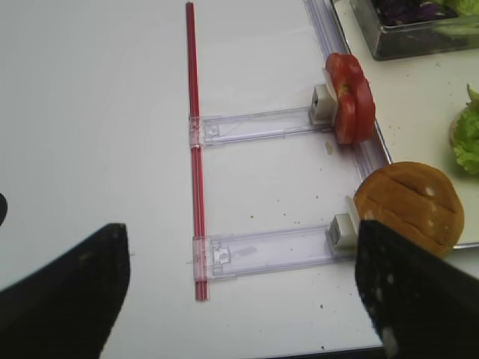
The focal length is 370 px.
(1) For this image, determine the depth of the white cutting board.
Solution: Approx. 40.2 cm
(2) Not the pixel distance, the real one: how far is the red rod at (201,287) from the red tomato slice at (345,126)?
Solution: Approx. 19.3 cm
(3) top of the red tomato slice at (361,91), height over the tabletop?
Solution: Approx. 6.7 cm
